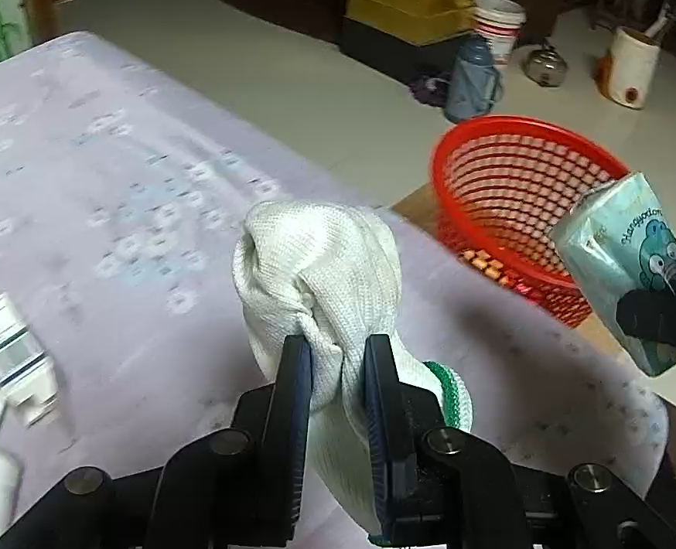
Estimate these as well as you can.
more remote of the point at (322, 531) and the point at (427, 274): the point at (427, 274)
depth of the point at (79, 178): 0.375 meters
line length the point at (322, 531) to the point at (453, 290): 0.172 meters
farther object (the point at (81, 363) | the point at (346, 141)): the point at (346, 141)
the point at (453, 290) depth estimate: 0.307 meters
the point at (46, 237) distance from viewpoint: 0.327 meters
